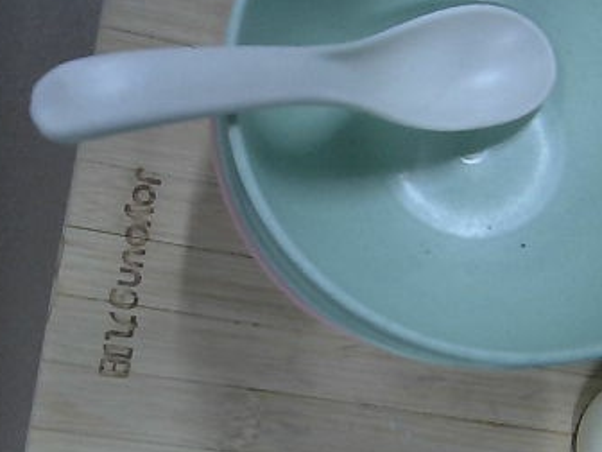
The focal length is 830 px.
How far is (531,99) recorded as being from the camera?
24.0 cm

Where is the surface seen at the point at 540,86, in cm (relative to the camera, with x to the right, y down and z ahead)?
(6.9, -4.0, 24.1)

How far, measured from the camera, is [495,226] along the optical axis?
0.786 feet

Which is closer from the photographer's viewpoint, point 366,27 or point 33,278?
point 366,27

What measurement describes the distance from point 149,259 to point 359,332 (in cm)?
10.2

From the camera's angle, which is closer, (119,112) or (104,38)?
(119,112)

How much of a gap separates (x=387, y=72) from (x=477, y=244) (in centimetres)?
5.6

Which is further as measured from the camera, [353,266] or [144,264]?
[144,264]

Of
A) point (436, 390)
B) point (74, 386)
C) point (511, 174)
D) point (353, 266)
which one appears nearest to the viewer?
point (353, 266)

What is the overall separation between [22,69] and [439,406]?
18.8 centimetres

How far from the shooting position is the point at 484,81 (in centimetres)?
23.7

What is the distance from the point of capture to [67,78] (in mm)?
172

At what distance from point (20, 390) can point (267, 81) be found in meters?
0.151

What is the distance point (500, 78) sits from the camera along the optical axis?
0.783 feet

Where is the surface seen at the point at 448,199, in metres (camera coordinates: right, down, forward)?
(0.043, -0.007, 0.242)

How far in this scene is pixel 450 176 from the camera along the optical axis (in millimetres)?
242

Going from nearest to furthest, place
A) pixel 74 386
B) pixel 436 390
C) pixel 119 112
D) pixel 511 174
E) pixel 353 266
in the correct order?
pixel 119 112 < pixel 353 266 < pixel 511 174 < pixel 74 386 < pixel 436 390

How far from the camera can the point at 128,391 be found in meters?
0.276

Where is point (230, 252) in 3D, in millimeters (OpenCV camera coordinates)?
(-24, 9, 284)

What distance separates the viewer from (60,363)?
0.272m

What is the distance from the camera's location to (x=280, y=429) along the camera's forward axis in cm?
28.6

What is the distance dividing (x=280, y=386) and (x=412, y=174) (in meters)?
0.093

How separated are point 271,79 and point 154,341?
0.399 feet
